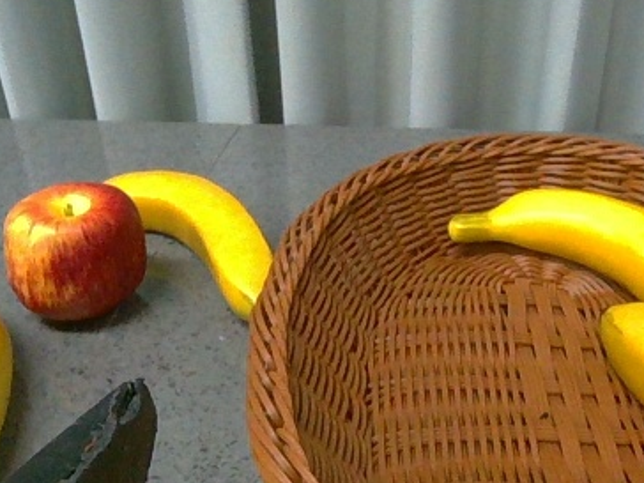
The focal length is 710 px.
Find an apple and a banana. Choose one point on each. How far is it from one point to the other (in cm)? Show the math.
Apple: pixel (73, 236), depth ≈ 35.2 cm
Banana: pixel (184, 206), depth ≈ 42.2 cm
Offset in the image plane ≈ 4.3 cm
Depth offset = 42.2 - 35.2 = 7.0 cm
Distance = √(offset in the image plane² + depth offset²) = √(4.3² + 7.0²) = 8.2 cm
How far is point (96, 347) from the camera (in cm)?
36.1
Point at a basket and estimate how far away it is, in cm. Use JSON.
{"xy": [462, 467], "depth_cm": 27.9}
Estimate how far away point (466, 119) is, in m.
0.658
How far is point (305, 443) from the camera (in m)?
0.240
